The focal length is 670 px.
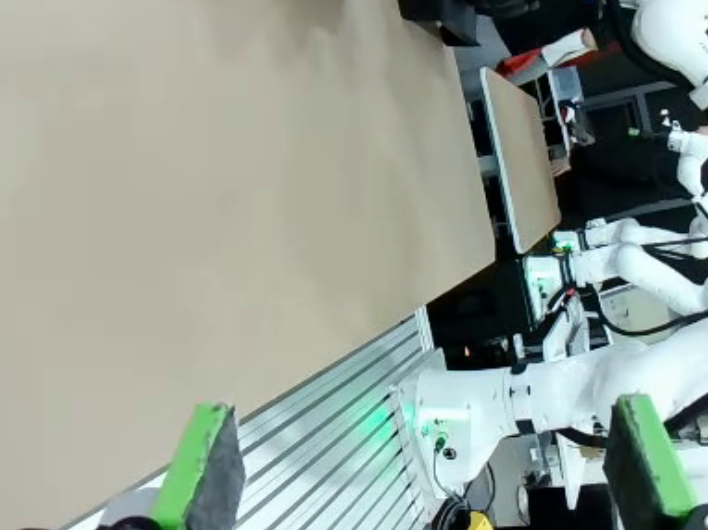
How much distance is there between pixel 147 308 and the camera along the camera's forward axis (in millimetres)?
378

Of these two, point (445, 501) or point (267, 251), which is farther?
point (445, 501)

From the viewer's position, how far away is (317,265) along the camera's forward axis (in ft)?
1.889

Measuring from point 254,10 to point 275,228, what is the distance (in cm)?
19.0

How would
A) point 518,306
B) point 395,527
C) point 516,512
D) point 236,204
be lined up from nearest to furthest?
point 236,204 → point 395,527 → point 516,512 → point 518,306

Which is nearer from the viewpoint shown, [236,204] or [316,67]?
[236,204]

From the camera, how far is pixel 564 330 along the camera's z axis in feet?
8.558

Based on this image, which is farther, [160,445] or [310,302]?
[310,302]

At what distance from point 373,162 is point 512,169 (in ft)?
5.096

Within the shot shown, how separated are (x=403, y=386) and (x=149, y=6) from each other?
0.748 meters

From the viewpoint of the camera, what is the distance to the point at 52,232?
321 mm

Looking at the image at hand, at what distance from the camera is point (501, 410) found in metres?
1.014

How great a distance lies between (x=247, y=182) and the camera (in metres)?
0.496

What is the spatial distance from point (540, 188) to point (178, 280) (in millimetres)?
2369

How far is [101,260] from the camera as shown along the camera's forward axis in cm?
35.1

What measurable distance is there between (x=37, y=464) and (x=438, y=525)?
2.842 feet

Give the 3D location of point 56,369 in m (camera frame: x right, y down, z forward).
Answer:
(-0.148, 0.053, 0.310)

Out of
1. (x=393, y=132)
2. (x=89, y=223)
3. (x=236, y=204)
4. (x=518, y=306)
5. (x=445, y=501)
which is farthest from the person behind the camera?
(x=518, y=306)

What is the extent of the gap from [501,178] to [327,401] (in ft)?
4.646

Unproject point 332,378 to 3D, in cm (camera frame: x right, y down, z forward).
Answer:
(-2.9, 14.6, 85.2)

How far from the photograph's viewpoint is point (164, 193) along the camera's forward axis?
408 mm

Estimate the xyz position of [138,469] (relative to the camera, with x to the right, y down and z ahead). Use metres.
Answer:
(-0.120, 0.112, 0.345)

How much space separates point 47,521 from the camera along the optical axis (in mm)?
281
